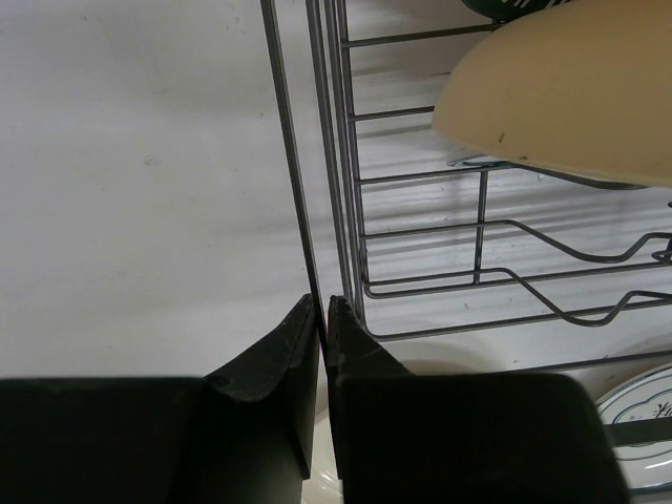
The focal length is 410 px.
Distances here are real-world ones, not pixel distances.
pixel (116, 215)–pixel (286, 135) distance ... 0.11 metres
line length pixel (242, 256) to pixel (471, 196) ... 0.14 metres
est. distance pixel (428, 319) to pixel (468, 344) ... 0.04 metres
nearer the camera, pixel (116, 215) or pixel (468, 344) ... pixel (116, 215)
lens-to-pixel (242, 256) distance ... 0.24 metres
